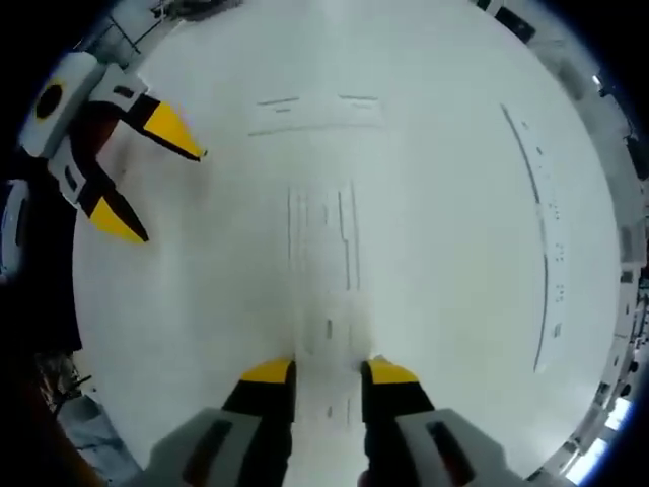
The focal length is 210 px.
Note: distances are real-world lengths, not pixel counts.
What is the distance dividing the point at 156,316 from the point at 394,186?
0.194 metres

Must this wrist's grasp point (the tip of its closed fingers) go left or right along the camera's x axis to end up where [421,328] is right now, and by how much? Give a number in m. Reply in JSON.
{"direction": "right", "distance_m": 0.048}

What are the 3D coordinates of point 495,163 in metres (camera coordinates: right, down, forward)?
(0.144, -0.079, 0.126)

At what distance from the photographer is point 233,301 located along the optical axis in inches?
4.79

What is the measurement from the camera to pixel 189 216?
126 millimetres

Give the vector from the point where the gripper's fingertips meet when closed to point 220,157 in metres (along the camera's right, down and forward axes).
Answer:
(-0.086, -0.126, 0.000)

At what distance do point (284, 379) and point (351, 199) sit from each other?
0.103 m

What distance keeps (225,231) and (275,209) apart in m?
0.035

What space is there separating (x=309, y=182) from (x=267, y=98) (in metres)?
0.087

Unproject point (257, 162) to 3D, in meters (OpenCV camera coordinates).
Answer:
(-0.045, -0.063, 0.127)

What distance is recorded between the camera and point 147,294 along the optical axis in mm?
123

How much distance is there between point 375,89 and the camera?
0.131 m

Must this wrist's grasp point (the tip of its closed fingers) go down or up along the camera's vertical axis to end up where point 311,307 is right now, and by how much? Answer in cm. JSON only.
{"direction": "up", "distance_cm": 2.6}

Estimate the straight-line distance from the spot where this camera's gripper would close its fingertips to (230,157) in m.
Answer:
0.147

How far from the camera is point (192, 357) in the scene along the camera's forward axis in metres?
0.120

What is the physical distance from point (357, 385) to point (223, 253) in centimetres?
11.9

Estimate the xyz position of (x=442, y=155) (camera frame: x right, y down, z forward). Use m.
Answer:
(0.085, -0.074, 0.126)

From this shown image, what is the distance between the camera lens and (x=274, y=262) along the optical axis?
4.84 inches

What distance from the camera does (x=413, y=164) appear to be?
0.126m

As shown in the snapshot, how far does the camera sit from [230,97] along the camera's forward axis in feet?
0.433

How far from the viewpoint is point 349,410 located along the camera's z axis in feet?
0.382

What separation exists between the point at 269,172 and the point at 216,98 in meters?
0.106
